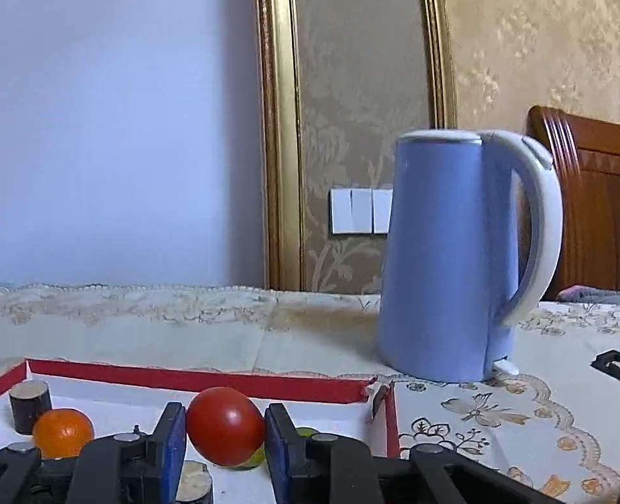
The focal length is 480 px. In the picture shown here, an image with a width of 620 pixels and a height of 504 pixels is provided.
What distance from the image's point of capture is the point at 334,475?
80mm

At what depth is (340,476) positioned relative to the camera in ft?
0.263

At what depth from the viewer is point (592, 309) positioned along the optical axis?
661mm

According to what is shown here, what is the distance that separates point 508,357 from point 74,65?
102.1cm

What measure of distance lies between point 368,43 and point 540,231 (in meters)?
0.711

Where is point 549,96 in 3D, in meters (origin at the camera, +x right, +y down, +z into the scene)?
(0.610, -0.392, 1.057)

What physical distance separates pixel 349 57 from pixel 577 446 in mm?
840

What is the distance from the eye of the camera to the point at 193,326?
1.896ft

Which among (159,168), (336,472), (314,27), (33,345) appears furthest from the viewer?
(159,168)

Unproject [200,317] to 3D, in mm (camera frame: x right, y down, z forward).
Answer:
(-141, 85, 608)

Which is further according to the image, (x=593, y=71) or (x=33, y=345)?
(x=593, y=71)

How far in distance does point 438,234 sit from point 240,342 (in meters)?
0.249

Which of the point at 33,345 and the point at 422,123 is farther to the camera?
the point at 422,123

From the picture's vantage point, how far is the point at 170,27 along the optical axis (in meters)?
0.960

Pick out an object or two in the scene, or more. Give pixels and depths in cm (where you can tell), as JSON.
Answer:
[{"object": "red-rimmed tray", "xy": [198, 380]}, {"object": "red tomato", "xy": [227, 425], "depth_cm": 12.9}, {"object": "blue kettle", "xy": [455, 257], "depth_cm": 42.3}]

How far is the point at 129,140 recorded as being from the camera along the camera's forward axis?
0.988 metres

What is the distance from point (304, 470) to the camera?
0.094 metres

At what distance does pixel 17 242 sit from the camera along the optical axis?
97.9 centimetres
